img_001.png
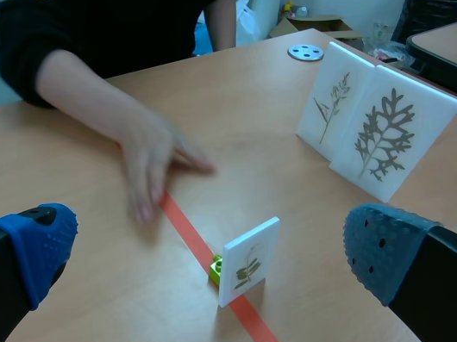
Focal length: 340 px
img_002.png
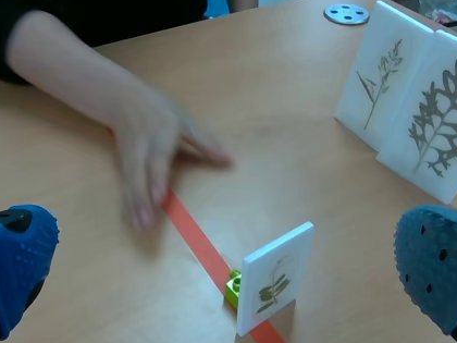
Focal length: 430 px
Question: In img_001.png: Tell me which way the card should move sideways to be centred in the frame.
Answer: left

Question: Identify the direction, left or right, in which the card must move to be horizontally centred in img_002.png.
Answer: left

